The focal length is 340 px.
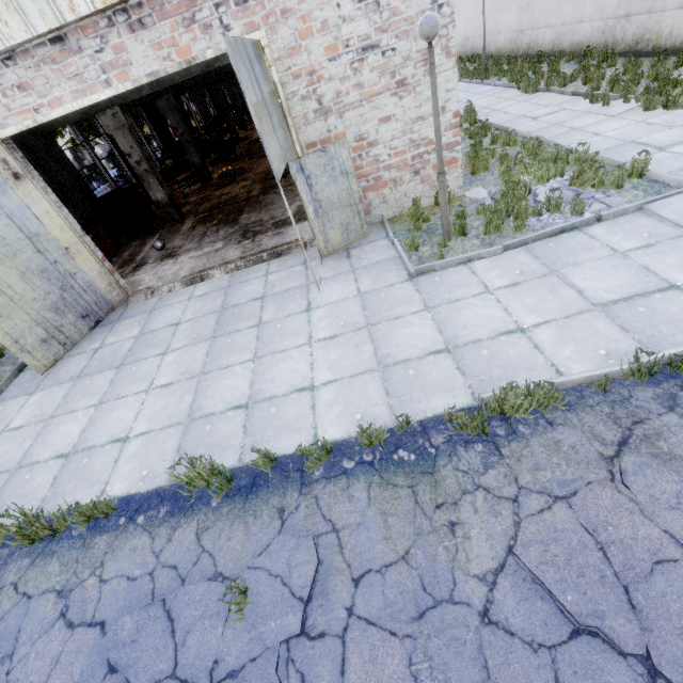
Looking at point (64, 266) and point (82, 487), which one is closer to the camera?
point (82, 487)

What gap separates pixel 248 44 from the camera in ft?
17.6

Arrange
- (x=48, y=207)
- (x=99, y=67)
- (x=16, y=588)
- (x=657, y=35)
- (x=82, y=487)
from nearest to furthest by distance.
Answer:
(x=16, y=588), (x=82, y=487), (x=99, y=67), (x=48, y=207), (x=657, y=35)

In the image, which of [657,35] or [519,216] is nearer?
[519,216]

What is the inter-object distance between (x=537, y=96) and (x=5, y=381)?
1898cm

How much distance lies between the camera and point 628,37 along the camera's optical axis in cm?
1344

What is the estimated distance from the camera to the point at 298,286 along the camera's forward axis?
7270mm

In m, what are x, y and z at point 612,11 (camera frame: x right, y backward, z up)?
(10.92, -13.78, 13.33)

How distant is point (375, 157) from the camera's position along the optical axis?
7.68 metres

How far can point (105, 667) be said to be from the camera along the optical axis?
3064 mm

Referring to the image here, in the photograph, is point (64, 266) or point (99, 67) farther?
point (64, 266)

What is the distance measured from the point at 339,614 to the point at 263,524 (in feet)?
3.84

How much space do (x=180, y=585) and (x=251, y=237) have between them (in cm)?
867

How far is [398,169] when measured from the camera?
7.88 meters

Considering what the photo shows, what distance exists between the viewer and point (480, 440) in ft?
12.0

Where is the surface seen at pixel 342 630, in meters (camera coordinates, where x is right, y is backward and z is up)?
(0.00, -2.79, -2.36)

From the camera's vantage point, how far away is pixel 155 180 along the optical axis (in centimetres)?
1238

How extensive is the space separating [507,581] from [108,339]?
8.69 metres

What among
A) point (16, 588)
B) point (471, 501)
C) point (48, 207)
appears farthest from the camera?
point (48, 207)

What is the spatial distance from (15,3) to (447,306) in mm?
8488

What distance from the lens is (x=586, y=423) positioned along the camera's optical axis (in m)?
3.48

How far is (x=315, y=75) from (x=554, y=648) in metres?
8.72

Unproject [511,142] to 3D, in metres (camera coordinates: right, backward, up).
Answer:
(4.83, -9.70, 5.65)
